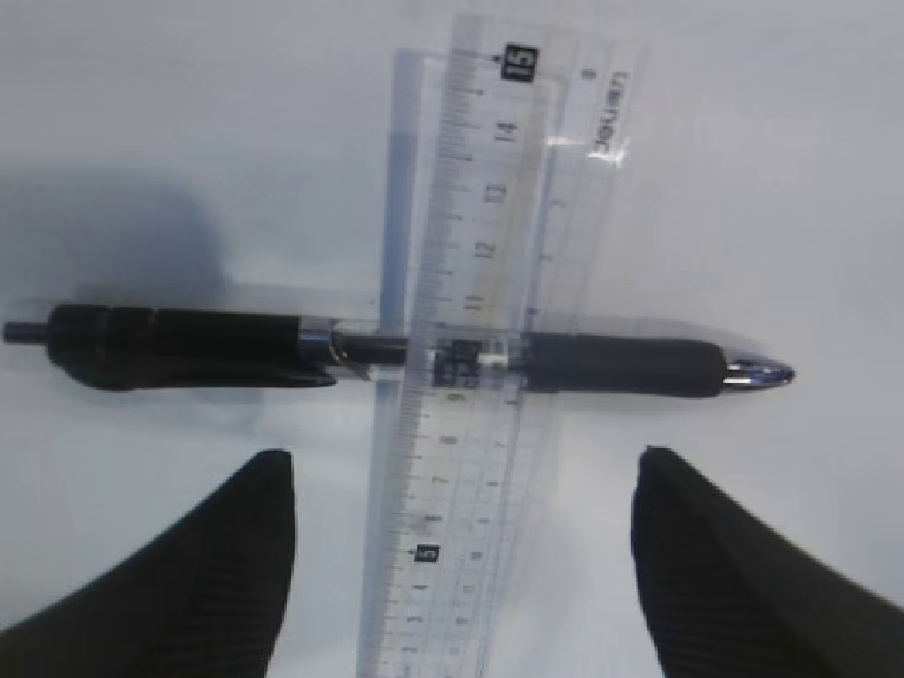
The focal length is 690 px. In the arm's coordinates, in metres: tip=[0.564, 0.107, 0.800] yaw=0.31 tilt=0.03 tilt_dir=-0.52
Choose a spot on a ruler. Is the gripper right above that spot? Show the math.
Ruler: pixel (528, 144)
Going straight down, the gripper lands at: (461, 434)
Error right in the image ≈ 0.011 m
Error up in the image ≈ 0.057 m
Image right, in the arm's axes = (cos(yaw), sin(yaw)) = (cos(0.31), sin(0.31)) = (0.952, 0.305)
Image up, in the arm's axes = (-sin(yaw), cos(yaw)) = (-0.305, 0.952)
Move = error right × image right + error up × image up = 0.011 × (0.952, 0.305) + 0.057 × (-0.305, 0.952) = (-0.007, 0.058) m
Target = tip + move = (0.564, 0.107) + (-0.007, 0.058) = (0.557, 0.165) m
Distance to move = √((-0.007)² + 0.058²) = 0.058 m
Lined up (within 0.02 m)? 0.058 ≥ 0.02, so no
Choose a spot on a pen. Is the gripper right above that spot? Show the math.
Pen: pixel (110, 346)
Going straight down, the gripper lands at: (461, 434)
Error right in the image ≈ -0.062 m
Error up in the image ≈ 0.023 m
Image right, in the arm's axes = (cos(yaw), sin(yaw)) = (cos(0.31), sin(0.31)) = (0.952, 0.305)
Image up, in the arm's axes = (-sin(yaw), cos(yaw)) = (-0.305, 0.952)
Move = error right × image right + error up × image up = -0.062 × (0.952, 0.305) + 0.023 × (-0.305, 0.952) = (-0.066, 0.003) m
Target = tip + move = (0.564, 0.107) + (-0.066, 0.003) = (0.498, 0.110) m
Distance to move = √((-0.066)² + 0.003²) = 0.066 m
Lined up (within 0.02 m)? 0.066 ≥ 0.02, so no
